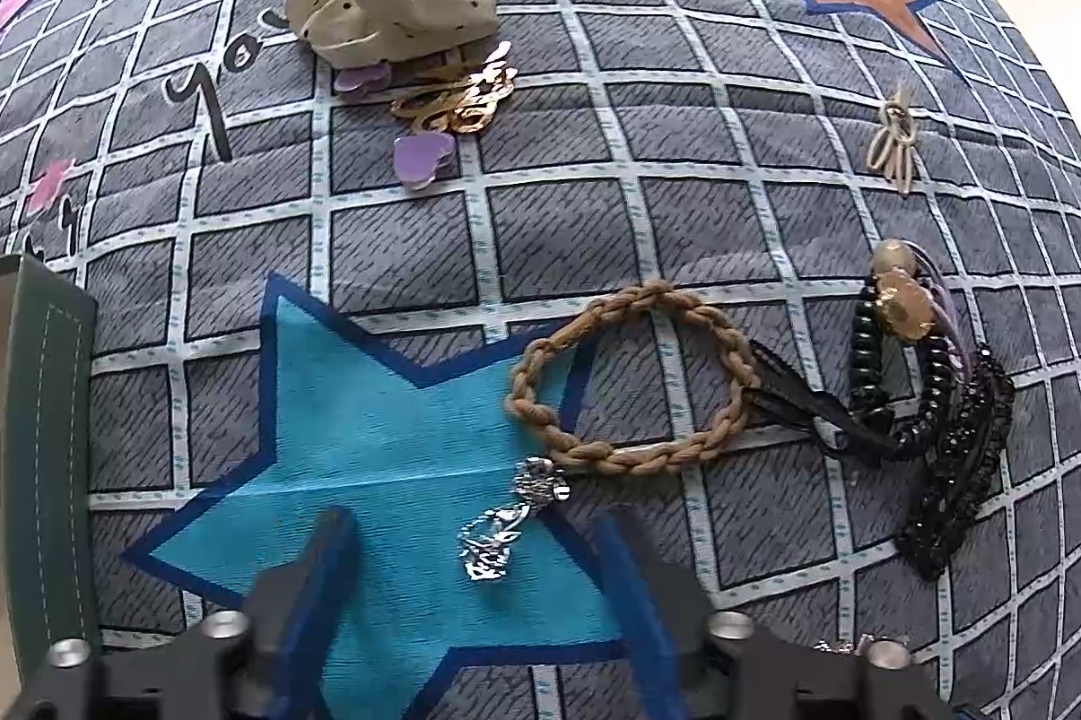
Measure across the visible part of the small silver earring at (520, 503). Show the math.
True size ≈ 3.3 cm
Endpoints: (465, 574), (552, 464)
Size in pixels = √((552 - 465)² + (574 - 464)²) = 140 px
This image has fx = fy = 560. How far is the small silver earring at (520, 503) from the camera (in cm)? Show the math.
Distance = focal length × true size / size in pixels = 560 × 3.3 / 140 = 13.2 cm
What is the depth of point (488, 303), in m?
0.14
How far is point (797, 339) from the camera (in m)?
0.14
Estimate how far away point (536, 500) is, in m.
0.13
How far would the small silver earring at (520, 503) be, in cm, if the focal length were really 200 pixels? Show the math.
Distance = focal length × true size / size in pixels = 200 × 3.3 / 140 = 4.7 cm
